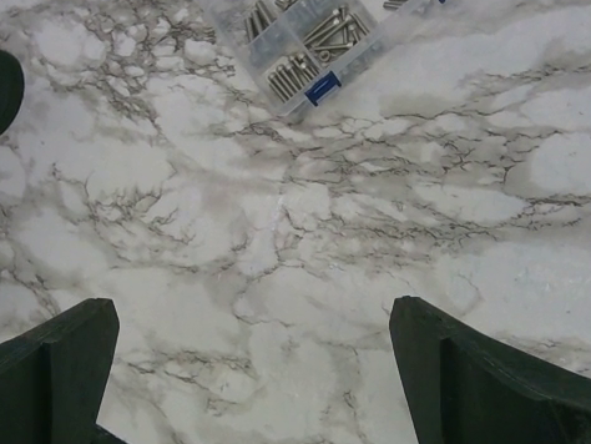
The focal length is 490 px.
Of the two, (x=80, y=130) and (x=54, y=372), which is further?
(x=80, y=130)

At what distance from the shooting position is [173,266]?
0.440 metres

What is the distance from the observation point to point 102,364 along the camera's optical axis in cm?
13.1

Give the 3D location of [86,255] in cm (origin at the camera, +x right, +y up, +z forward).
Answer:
(-20.9, -3.3, 47.8)

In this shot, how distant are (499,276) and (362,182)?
12.2 centimetres

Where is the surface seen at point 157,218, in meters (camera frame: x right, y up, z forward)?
(-0.129, 0.003, 0.455)

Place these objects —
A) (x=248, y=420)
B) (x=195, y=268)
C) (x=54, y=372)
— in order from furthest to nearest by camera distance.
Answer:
1. (x=195, y=268)
2. (x=248, y=420)
3. (x=54, y=372)

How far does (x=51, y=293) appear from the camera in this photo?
19.15 inches

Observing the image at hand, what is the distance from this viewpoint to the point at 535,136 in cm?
35.3

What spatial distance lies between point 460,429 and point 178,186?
39.0 cm

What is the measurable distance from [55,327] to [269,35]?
0.355m

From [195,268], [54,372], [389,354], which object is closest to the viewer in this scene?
[54,372]

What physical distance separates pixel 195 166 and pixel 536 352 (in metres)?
0.313

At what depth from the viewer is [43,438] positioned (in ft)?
0.315

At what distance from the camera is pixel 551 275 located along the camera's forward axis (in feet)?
1.100

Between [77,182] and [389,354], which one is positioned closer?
[389,354]

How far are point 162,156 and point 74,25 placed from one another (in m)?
0.206

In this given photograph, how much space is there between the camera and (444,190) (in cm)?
36.9

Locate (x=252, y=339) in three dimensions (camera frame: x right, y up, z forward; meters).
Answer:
(-0.036, -0.098, 0.402)

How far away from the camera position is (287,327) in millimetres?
394

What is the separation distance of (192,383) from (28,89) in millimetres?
383

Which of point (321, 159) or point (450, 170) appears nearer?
point (450, 170)

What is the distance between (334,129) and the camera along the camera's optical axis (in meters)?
0.407
